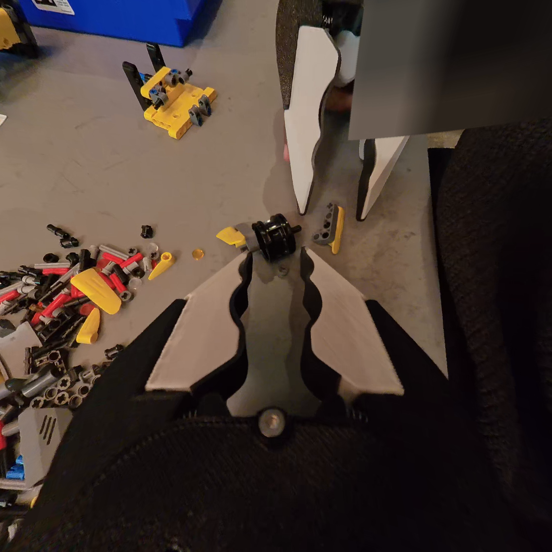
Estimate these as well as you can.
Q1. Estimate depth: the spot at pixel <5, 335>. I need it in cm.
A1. Approximately 14.1 centimetres.

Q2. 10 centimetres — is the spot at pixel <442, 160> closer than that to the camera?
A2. No.

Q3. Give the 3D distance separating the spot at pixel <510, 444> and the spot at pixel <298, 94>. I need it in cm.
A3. Approximately 22.9 centimetres.

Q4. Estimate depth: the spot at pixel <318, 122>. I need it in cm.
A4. Approximately 14.4 centimetres.

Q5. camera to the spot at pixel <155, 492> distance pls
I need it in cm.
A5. Approximately 4.2 centimetres.

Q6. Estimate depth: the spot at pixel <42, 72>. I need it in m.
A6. Approximately 0.236 metres.

